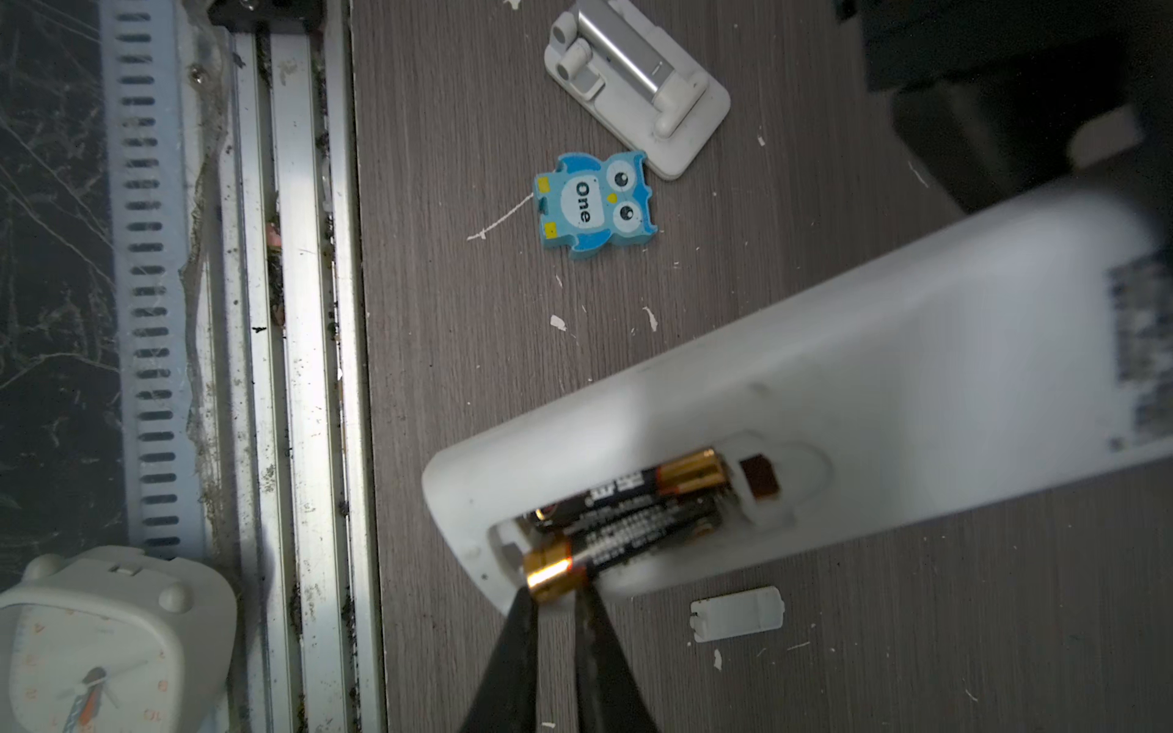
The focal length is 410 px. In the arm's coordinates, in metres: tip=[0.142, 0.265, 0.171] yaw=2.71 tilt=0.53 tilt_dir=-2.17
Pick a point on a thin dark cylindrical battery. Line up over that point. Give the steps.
Thin dark cylindrical battery: at (628, 536)
Where the gripper would land: (554, 605)
Offset right in the picture ≈ 0.014 m
Offset up in the picture ≈ 0.017 m
Picture right, in the arm's axes = (cos(yaw), sin(yaw)) = (cos(2.71), sin(2.71)) = (-0.908, 0.418)
Picture up, in the arm's axes = (-sin(yaw), cos(yaw)) = (-0.418, -0.908)
Move = offset right · picture right + offset up · picture up = 0.014 · (-0.908, 0.418) + 0.017 · (-0.418, -0.908) = (-0.020, -0.010) m
Goal = tip + move = (0.142, 0.265) + (-0.020, -0.010) = (0.122, 0.255) m
Length of the move = √((-0.020)² + (-0.010)²) = 0.022 m
Lined up before moving (within 0.02 m)? 0.022 ≥ 0.02, so no
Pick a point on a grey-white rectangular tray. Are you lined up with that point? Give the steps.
Grey-white rectangular tray: at (692, 127)
Where the gripper would land: (554, 605)
Offset right in the picture ≈ 0.100 m
Offset up in the picture ≈ 0.199 m
Picture right, in the arm's axes = (cos(yaw), sin(yaw)) = (cos(2.71), sin(2.71)) = (-0.908, 0.418)
Picture up, in the arm's axes = (-sin(yaw), cos(yaw)) = (-0.418, -0.908)
Move = offset right · picture right + offset up · picture up = 0.100 · (-0.908, 0.418) + 0.199 · (-0.418, -0.908) = (-0.174, -0.139) m
Goal = tip + move = (0.142, 0.265) + (-0.174, -0.139) = (-0.032, 0.126) m
Length of the move = √((-0.174)² + (-0.139)²) = 0.223 m
Lined up (within 0.02 m)? 0.223 ≥ 0.02, so no
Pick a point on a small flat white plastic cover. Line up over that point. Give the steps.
Small flat white plastic cover: at (737, 612)
Where the gripper would land: (554, 605)
Offset right in the picture ≈ 0.135 m
Offset up in the picture ≈ -0.090 m
Picture right, in the arm's axes = (cos(yaw), sin(yaw)) = (cos(2.71), sin(2.71)) = (-0.908, 0.418)
Picture up, in the arm's axes = (-sin(yaw), cos(yaw)) = (-0.418, -0.908)
Move = offset right · picture right + offset up · picture up = 0.135 · (-0.908, 0.418) + (-0.090) · (-0.418, -0.908) = (-0.085, 0.138) m
Goal = tip + move = (0.142, 0.265) + (-0.085, 0.138) = (0.057, 0.403) m
Length of the move = √((-0.085)² + 0.138²) = 0.162 m
Lined up before moving (within 0.02 m)? 0.162 ≥ 0.02, so no
